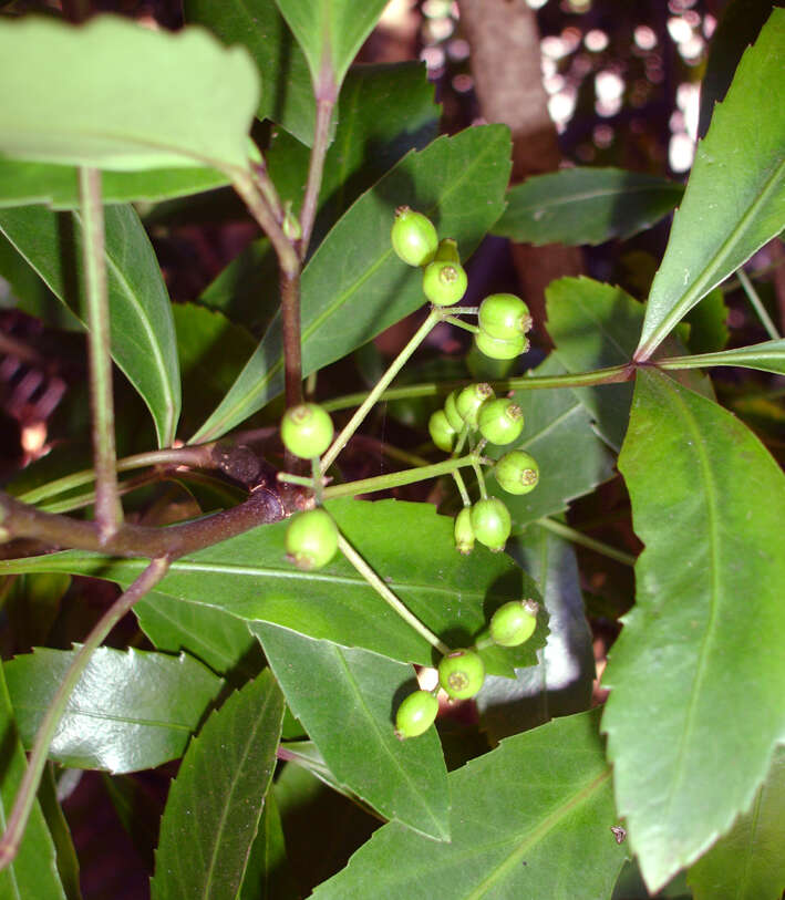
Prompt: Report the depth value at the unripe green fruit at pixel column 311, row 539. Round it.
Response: Approximately 14 centimetres.

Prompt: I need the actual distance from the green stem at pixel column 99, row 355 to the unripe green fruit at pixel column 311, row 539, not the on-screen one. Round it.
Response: Approximately 3 centimetres.

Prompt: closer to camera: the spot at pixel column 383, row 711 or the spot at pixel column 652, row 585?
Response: The spot at pixel column 652, row 585.

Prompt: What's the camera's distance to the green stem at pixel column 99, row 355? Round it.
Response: Approximately 13 centimetres.

